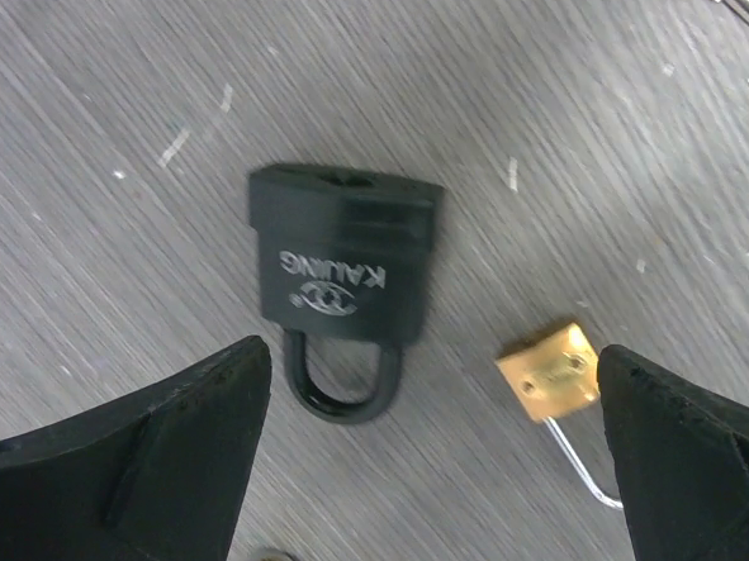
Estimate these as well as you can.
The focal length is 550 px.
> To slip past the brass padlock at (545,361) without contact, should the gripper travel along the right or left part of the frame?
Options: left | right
left
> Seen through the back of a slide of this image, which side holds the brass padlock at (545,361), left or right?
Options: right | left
left
